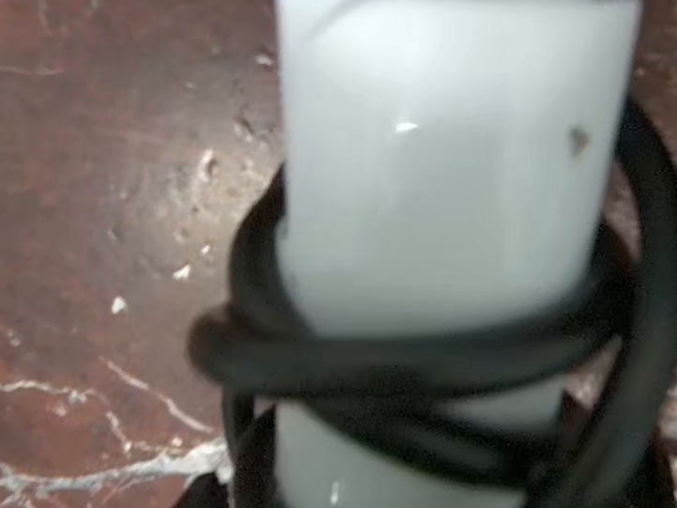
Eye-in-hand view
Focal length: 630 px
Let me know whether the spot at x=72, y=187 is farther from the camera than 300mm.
No

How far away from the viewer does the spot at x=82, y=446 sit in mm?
The depth is 144mm.

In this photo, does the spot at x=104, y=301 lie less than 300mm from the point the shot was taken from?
Yes

